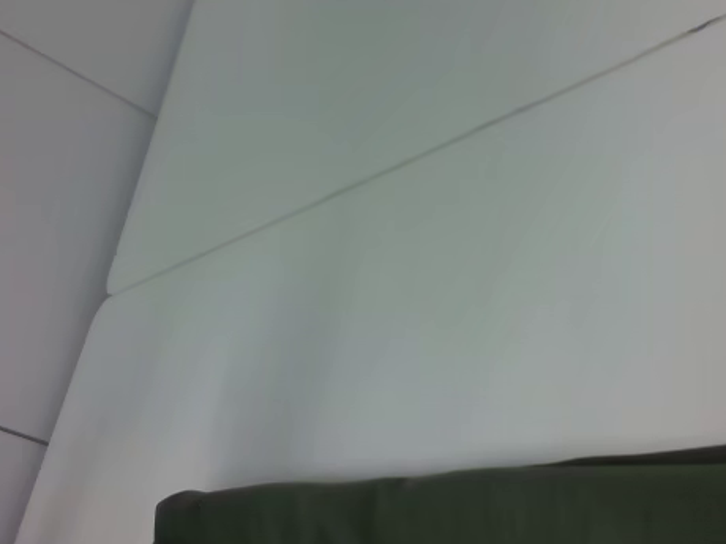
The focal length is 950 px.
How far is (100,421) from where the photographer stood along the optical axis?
0.894 meters

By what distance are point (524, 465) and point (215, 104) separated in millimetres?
646

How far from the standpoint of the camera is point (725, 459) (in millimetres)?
359

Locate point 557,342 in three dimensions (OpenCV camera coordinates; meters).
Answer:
(0.091, 0.033, 0.454)

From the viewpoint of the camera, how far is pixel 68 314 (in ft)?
3.401

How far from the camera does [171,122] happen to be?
108.2 cm

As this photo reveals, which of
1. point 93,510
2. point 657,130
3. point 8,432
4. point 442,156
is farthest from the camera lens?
point 8,432

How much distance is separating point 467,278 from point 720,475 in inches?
7.94

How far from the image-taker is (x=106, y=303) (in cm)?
102.0

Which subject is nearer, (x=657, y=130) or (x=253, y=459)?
(x=657, y=130)

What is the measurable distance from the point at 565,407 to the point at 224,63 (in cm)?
68.2

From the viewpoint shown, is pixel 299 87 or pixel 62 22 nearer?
pixel 299 87

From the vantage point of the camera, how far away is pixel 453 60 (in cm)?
63.5

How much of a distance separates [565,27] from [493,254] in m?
0.143

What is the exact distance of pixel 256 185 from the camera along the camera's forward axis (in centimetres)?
81.3

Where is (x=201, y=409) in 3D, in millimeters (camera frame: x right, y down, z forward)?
(-123, 105, 729)

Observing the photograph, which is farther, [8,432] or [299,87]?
[8,432]

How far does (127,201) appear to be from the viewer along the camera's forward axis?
110.4 centimetres

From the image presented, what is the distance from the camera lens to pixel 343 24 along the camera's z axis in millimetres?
801

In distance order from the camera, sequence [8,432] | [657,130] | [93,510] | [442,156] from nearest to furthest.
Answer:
[657,130] → [442,156] → [93,510] → [8,432]

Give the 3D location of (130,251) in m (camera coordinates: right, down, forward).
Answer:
(-0.250, -0.022, 1.020)

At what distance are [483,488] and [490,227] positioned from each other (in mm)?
149

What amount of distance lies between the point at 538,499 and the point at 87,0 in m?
0.911
